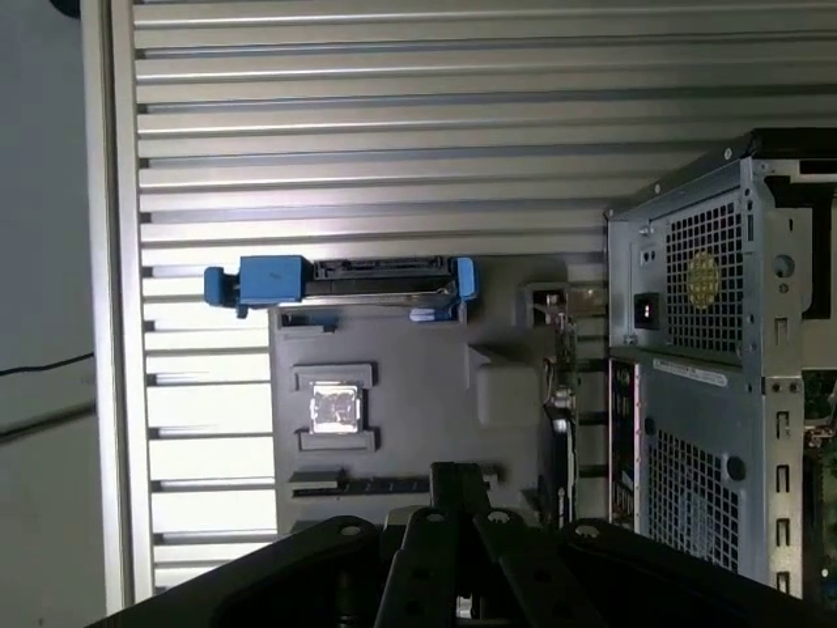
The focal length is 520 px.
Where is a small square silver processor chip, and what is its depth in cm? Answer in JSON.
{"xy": [335, 402], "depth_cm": 35.9}
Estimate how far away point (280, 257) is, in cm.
21.9
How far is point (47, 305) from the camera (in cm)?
115.4
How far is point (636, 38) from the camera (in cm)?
37.8
